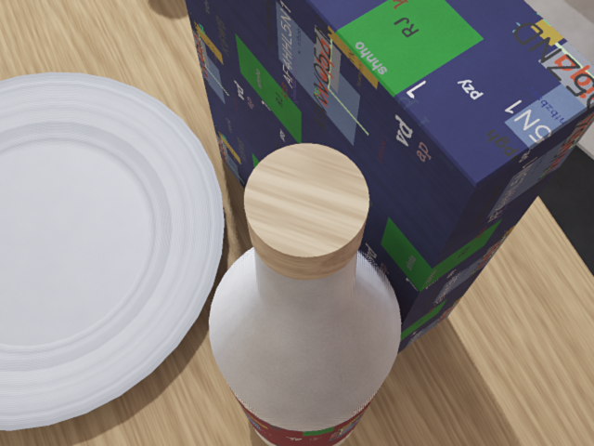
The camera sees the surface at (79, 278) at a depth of 0.468 meters.
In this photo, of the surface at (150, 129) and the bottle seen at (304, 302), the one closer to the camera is the bottle seen at (304, 302).
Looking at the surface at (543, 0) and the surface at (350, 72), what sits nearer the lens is the surface at (350, 72).
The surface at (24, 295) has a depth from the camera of 0.464 meters.
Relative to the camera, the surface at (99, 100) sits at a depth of 0.511 meters.
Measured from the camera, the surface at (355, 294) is 0.222 meters away.
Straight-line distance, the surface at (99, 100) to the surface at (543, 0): 1.053 meters.
